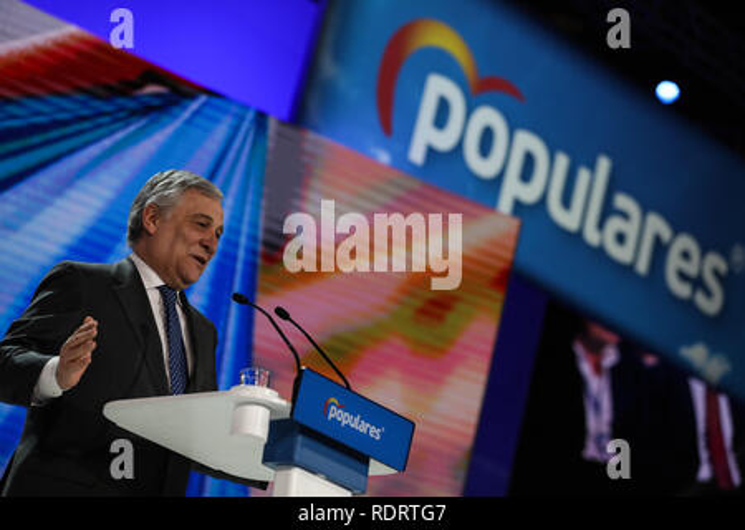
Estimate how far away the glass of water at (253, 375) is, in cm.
580.9
